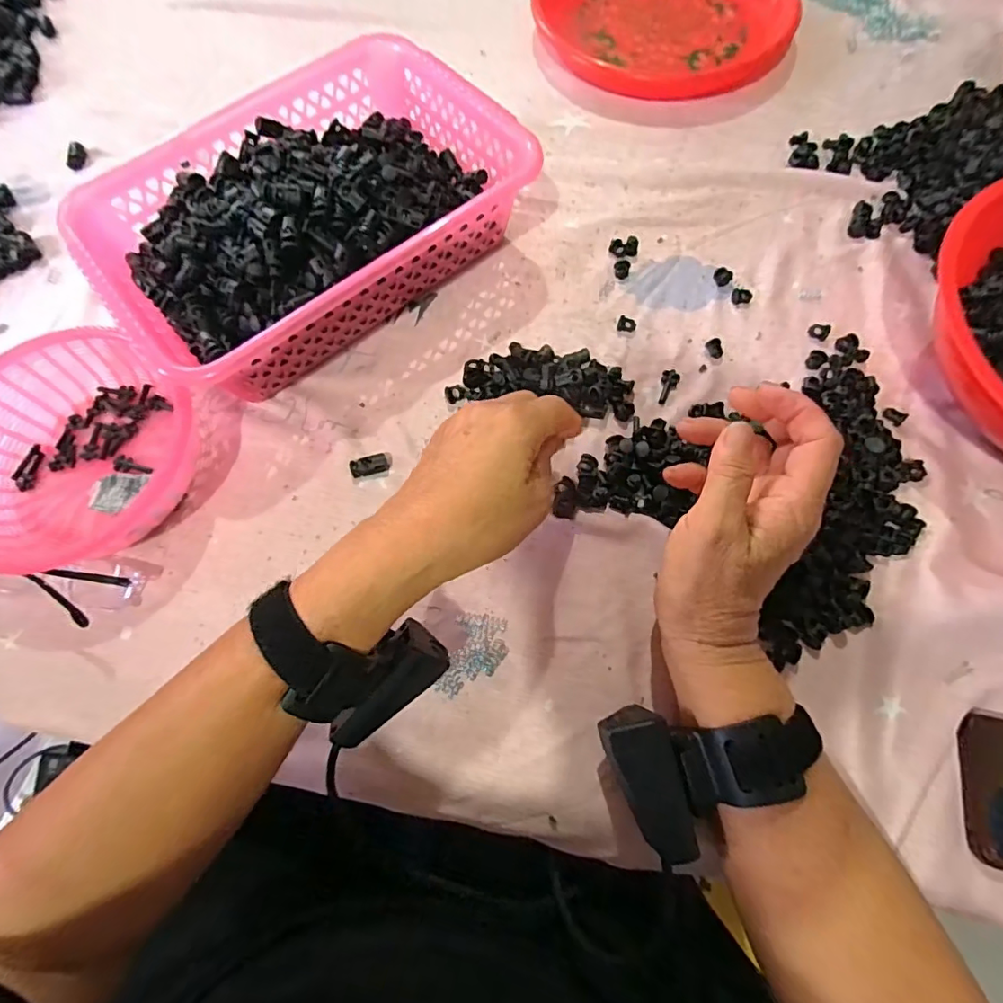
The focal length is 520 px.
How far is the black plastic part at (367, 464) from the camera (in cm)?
36.2
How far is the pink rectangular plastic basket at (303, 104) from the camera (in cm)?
40.3
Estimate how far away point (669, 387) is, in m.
0.382
